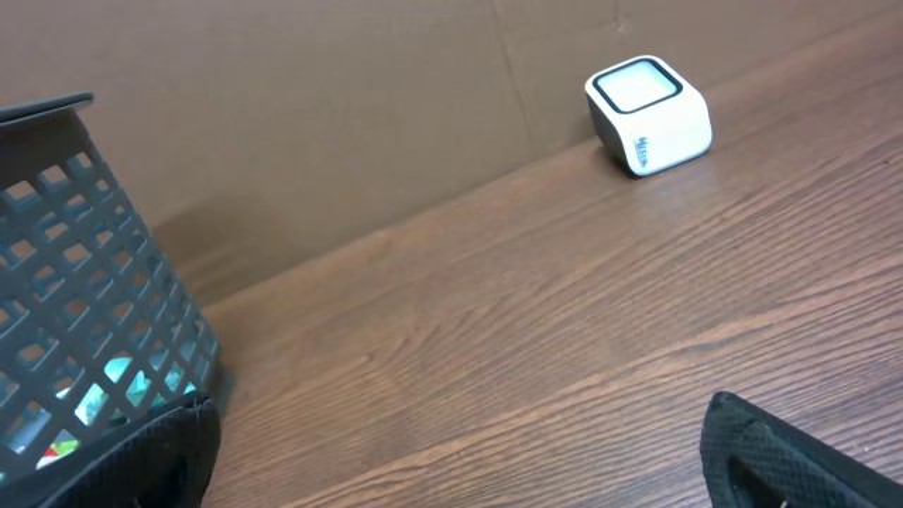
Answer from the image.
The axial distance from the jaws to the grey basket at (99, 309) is seven inches.
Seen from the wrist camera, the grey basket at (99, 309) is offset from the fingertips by nine inches left.
